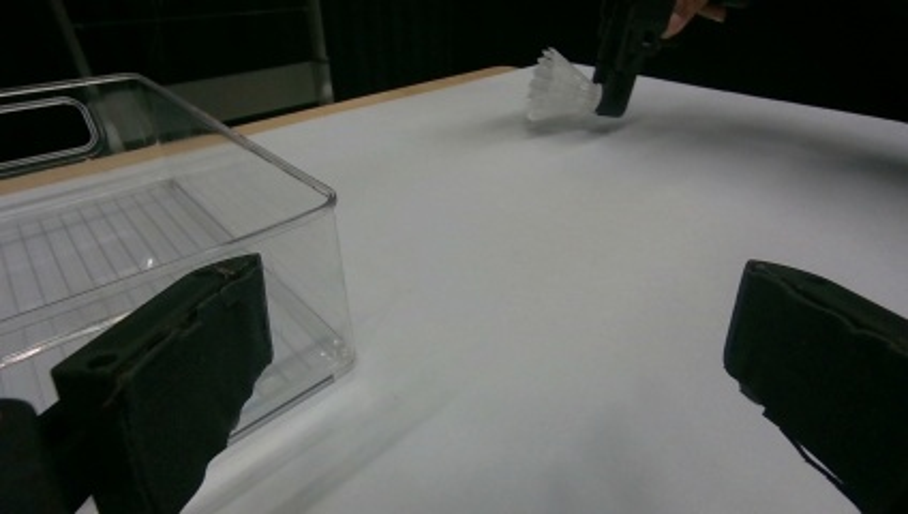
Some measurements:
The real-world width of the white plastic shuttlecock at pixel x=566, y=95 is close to 62 mm.
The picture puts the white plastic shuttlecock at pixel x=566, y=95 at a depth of 405 mm.
